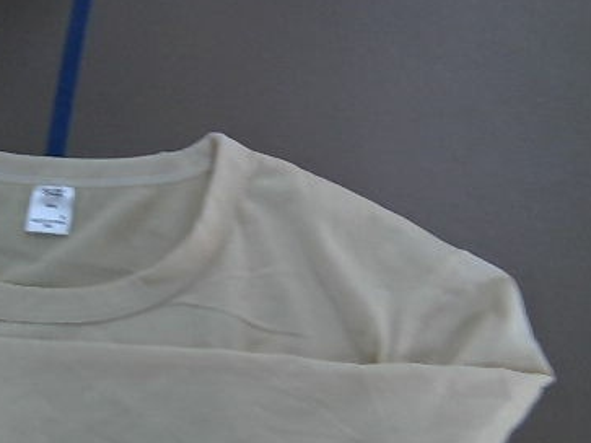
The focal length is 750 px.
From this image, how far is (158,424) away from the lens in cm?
33.2

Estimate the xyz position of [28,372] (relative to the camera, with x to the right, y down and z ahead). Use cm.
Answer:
(-12.4, 7.0, 33.9)

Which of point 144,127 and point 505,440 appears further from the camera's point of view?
point 144,127

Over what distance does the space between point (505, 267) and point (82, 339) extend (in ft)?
0.665

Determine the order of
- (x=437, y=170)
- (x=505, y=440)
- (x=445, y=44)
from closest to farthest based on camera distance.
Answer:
(x=505, y=440)
(x=437, y=170)
(x=445, y=44)

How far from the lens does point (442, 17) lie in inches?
16.31

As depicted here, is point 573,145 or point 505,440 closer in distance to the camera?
point 505,440

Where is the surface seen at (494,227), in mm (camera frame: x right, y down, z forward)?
(95, 3, 371)

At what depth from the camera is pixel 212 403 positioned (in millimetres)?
336

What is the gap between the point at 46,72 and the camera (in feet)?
1.305

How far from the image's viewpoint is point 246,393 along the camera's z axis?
0.338 meters

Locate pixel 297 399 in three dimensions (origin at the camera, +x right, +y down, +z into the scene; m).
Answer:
(0.001, 0.081, 0.338)

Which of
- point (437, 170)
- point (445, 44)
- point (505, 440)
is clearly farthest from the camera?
point (445, 44)

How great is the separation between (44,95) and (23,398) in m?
0.159

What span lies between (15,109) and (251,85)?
125 millimetres

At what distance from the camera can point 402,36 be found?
0.409 metres

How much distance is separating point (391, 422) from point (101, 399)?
131mm

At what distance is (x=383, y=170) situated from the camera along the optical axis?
38.1cm

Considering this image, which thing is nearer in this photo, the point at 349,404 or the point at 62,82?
the point at 349,404

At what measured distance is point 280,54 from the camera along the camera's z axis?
0.404 metres

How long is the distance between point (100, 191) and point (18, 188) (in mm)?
42

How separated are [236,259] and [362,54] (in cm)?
13.1

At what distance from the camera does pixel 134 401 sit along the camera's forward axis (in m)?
0.335
